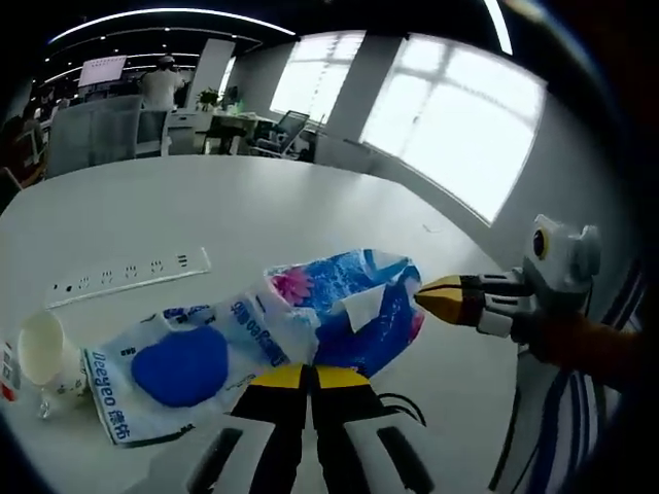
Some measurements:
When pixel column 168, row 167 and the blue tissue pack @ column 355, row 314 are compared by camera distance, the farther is pixel column 168, row 167.
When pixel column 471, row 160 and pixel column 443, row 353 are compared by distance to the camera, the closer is pixel column 443, row 353.
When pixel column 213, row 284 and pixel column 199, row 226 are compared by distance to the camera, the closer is pixel column 213, row 284.
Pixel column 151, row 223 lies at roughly 31 centimeters from the camera.
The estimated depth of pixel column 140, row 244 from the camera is 27 centimeters.
